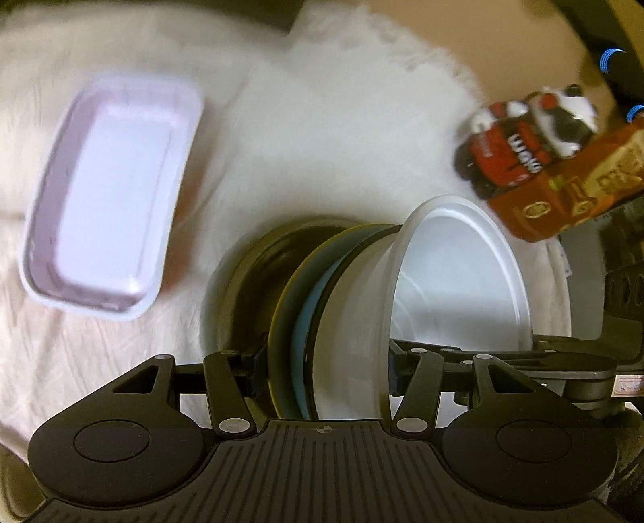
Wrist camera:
Question: depth of the surface at (102, 151)
Answer: 18.3 cm

Question: depth of the surface at (141, 39)
Answer: 18.3 cm

Question: depth of the surface at (428, 131)
Answer: 37.5 cm

Question: depth of the surface at (101, 368)
Answer: 17.0 cm

Question: depth of the surface at (419, 420)
Answer: 6.0 cm

Question: depth of the surface at (566, 256)
Answer: 47.7 cm

Question: The surface at (168, 490) is how far from the camera?
Answer: 3.7 cm

